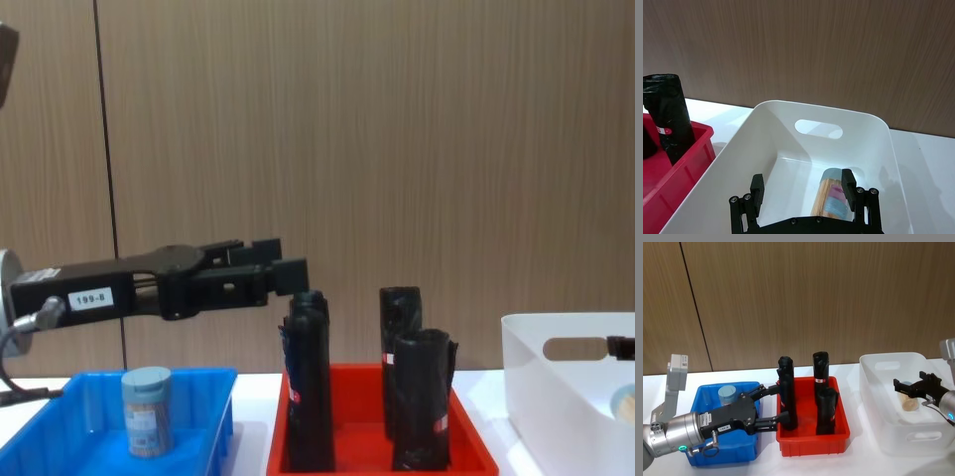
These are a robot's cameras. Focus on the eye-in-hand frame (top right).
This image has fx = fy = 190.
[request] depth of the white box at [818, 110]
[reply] Close to 30.0 cm.
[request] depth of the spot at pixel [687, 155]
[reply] Close to 27.2 cm.
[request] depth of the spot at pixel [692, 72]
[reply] Close to 46.9 cm.
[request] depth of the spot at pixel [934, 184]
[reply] Close to 33.0 cm.
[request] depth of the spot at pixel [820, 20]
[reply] Close to 33.7 cm.
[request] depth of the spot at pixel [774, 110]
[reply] Close to 31.0 cm.
